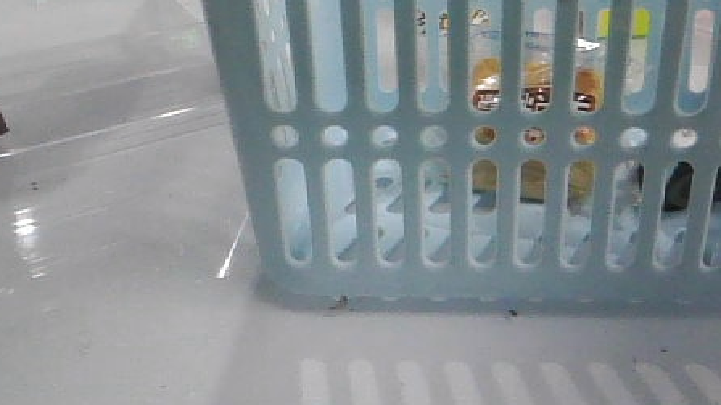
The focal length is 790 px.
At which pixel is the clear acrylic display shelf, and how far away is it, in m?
(84, 32), 0.664 m
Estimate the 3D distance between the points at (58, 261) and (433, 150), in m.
0.205
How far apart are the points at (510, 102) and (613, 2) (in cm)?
5.3
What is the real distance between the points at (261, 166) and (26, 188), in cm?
20.5
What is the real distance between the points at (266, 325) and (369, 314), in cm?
4.4
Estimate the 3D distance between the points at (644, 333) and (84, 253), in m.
0.268
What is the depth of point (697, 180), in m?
0.310
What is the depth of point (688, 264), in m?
0.329
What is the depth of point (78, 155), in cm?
47.6
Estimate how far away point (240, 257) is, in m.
0.383
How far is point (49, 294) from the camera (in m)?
0.358
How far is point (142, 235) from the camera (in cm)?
40.0
